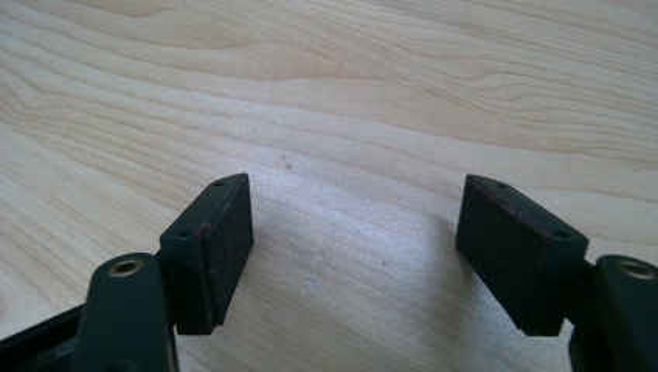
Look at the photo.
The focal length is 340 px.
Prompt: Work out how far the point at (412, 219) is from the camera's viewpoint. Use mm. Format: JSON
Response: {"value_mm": 116}

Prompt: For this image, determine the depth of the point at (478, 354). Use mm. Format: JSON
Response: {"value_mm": 96}

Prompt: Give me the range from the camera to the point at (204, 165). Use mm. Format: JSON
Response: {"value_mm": 125}

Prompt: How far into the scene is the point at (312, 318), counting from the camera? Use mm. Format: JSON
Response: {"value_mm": 100}

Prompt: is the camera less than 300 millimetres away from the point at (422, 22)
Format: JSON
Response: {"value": true}

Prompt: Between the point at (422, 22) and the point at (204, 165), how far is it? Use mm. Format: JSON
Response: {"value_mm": 124}

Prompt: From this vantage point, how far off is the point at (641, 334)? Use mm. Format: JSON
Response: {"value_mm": 47}

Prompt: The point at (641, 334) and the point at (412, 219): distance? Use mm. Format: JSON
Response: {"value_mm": 71}

